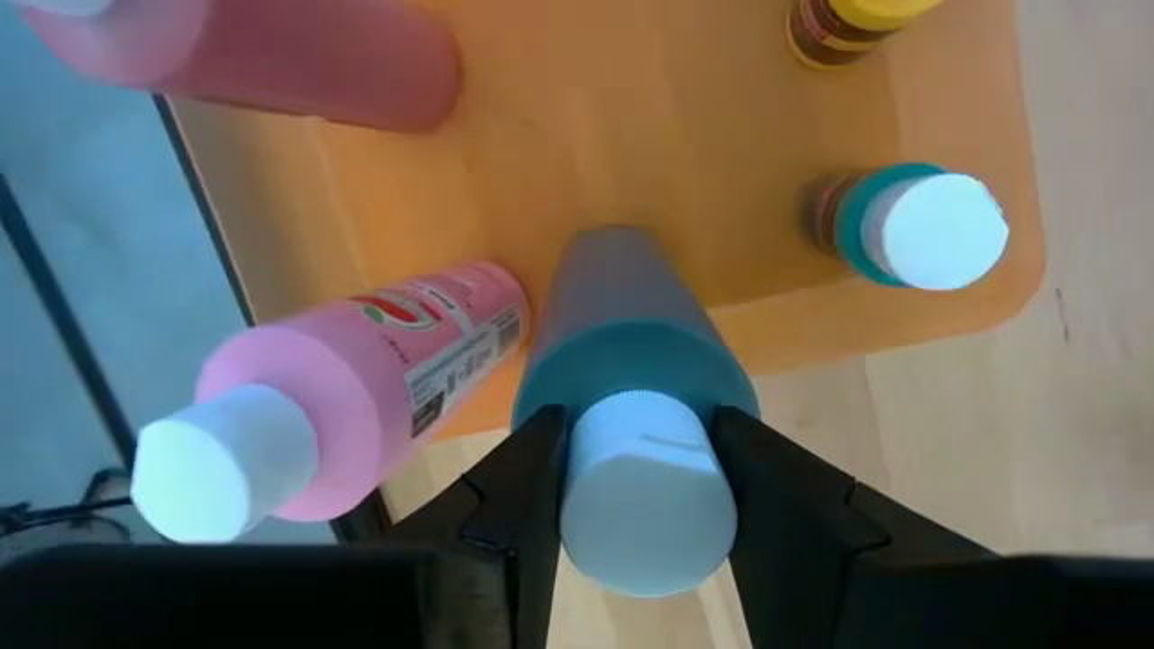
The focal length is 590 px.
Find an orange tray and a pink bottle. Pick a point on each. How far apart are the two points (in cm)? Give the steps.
Orange tray: pixel (646, 118), depth ~ 23.4 cm
Pink bottle: pixel (330, 388), depth ~ 13.0 cm
Offset in the image plane ~ 12.8 cm
Depth offset = 23.4 - 13.0 = 10.4 cm
Total distance = sqrt(offset in the image plane**2 + depth offset**2) = sqrt(12.8**2 + 10.4**2) = 16.5 cm
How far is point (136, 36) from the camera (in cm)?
11.6
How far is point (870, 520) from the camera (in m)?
0.064
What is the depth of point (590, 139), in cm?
24.0
